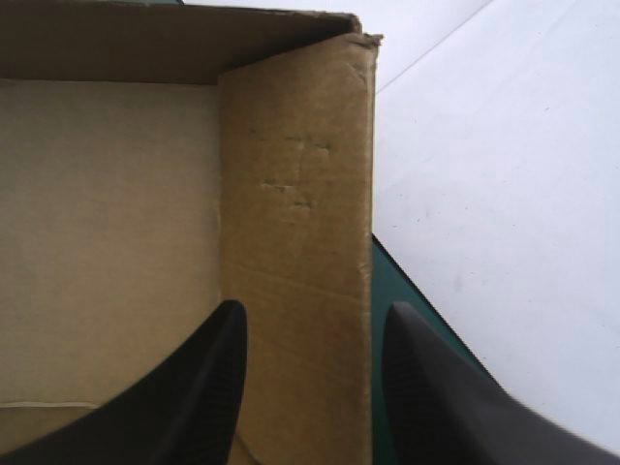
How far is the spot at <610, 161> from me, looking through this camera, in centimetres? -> 28.8 centimetres
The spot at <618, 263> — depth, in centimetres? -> 28.8 centimetres
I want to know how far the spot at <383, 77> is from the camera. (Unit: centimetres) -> 28.4 centimetres
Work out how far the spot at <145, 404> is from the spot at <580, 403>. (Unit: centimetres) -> 29.7 centimetres
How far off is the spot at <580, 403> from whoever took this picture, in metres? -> 0.288 metres
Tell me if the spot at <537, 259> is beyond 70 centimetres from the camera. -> No
